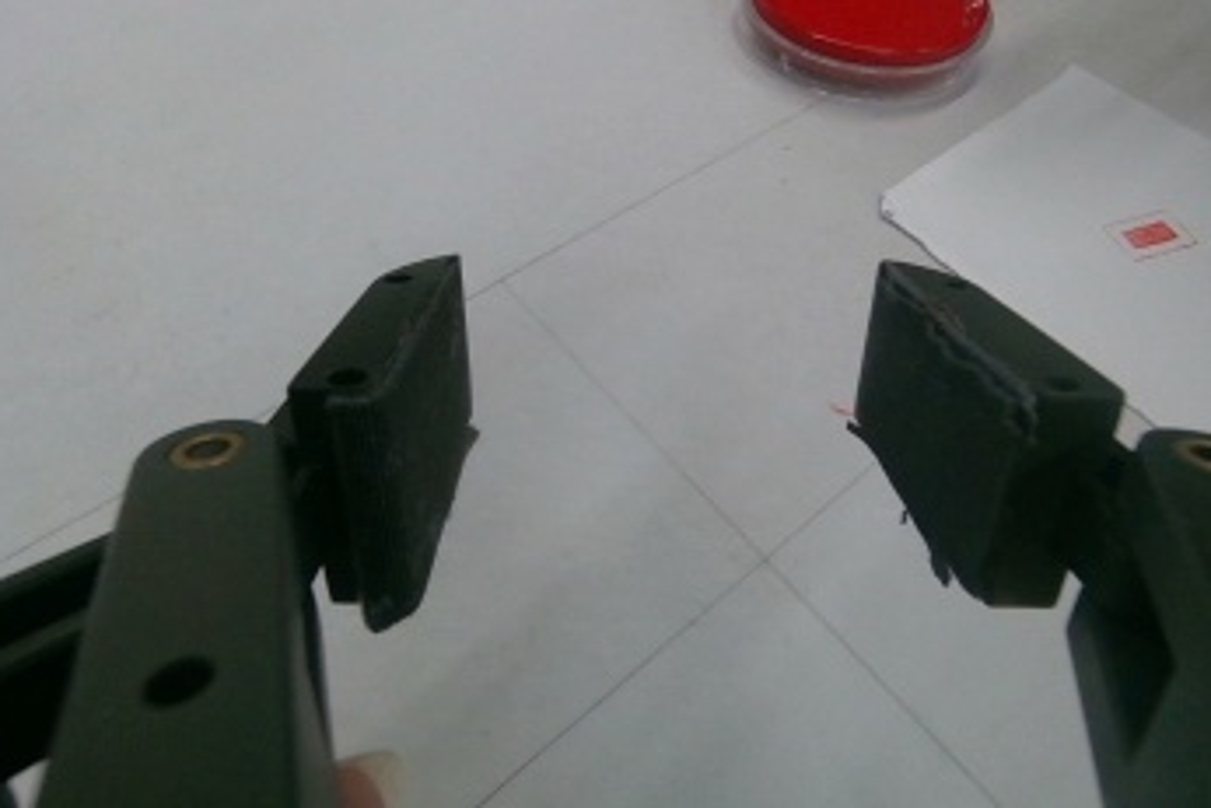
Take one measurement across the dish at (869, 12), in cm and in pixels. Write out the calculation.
Physical size ≈ 7.2 cm
Edges: (754, 27), (988, 27)
Size in pixels = 988 - 754 = 234 px
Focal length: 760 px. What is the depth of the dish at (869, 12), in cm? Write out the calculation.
Distance = focal length × physical size / size in pixels = 760 × 7.2 / 234 = 23.4 cm
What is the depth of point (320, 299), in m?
0.183
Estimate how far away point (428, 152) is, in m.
0.214
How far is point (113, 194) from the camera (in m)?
0.200
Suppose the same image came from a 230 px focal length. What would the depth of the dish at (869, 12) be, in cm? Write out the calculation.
Distance = focal length × physical size / size in pixels = 230 × 7.2 / 234 = 7.1 cm
